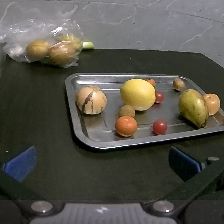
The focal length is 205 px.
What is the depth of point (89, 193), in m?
0.221
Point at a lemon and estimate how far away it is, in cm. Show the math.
Location: (137, 94)
Edge pixels: (120, 94), (155, 94)
Span in the image = 155 - 120 = 35 px
Real span ~ 6.2 cm
Distance from the camera = focal length * real span / span in the image = 205 * 6.2 / 35 = 36.3 cm
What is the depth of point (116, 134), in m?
0.314
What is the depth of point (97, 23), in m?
0.581
